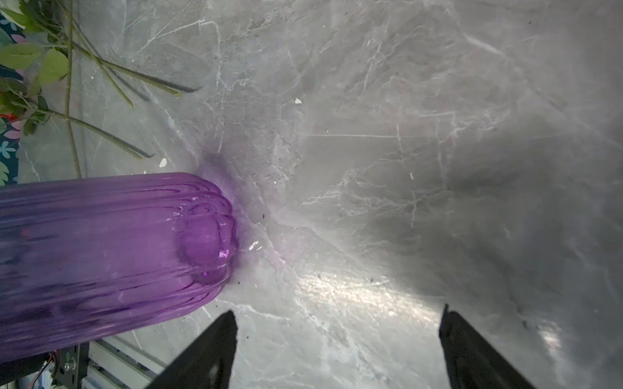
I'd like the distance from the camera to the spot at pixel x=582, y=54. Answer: 10.3 centimeters.
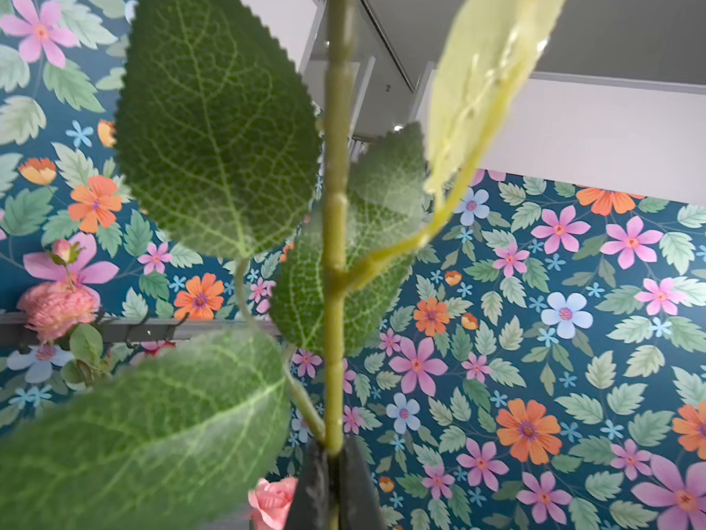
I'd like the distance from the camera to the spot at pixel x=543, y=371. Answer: 76.7 centimeters.
